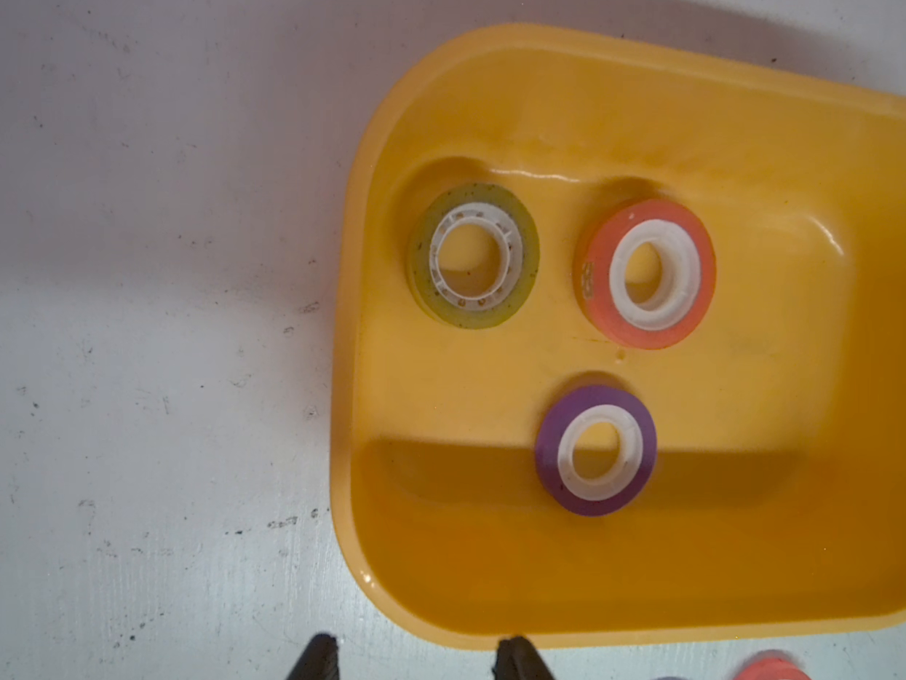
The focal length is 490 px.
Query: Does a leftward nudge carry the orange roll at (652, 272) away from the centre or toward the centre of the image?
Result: toward the centre
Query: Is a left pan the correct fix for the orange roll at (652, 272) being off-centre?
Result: no
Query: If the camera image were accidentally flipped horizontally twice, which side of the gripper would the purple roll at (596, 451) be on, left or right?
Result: right
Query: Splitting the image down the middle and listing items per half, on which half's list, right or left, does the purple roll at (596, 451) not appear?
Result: left
